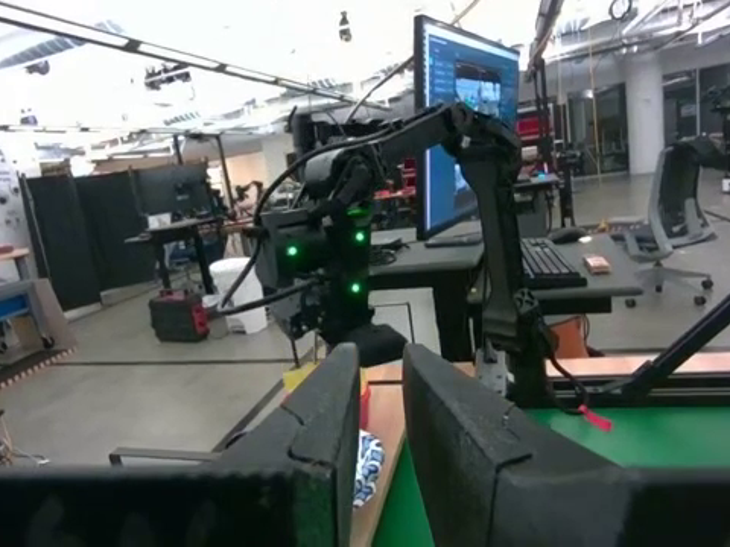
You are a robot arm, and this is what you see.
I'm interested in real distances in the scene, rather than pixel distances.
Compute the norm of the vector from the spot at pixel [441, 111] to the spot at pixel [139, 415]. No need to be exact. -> approximately 10 ft
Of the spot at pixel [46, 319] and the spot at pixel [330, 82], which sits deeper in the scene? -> the spot at pixel [330, 82]
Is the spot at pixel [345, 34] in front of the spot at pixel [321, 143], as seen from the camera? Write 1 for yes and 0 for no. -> 0
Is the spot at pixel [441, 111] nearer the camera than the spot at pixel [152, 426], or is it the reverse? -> the spot at pixel [441, 111]
